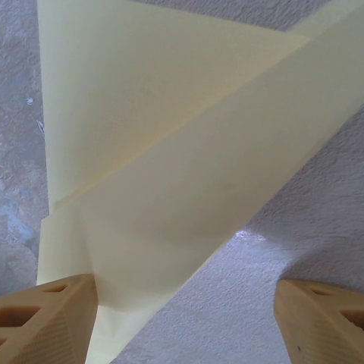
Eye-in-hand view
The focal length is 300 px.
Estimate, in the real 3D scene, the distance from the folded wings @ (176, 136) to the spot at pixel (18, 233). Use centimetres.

approx. 7.9 cm

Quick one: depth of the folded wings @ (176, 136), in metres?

approx. 0.077 m

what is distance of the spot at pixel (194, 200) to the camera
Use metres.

approx. 0.083 m

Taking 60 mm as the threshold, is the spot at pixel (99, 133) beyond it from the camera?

yes

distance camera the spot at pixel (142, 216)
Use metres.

approx. 0.090 m

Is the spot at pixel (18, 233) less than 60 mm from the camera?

no

